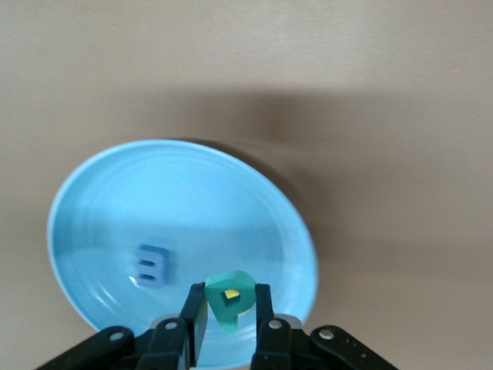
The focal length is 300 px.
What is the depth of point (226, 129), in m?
0.20
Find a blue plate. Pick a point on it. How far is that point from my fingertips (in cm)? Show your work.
Where the fingertips would meet: pixel (230, 301), depth ≈ 16.4 cm
Blue plate: pixel (182, 198), depth ≈ 21.7 cm
Forward = object depth - fingertip depth = 21.7 - 16.4 = 5.3 cm
Right of the fingertips ≈ -3.8 cm
Down from the fingertips ≈ -5.5 cm
Distance = √(forward² + right² + down²) = √(5.3² + (-3.8)² + (-5.5)²) = 8.5 cm
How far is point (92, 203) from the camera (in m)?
0.22
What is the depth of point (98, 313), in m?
0.25
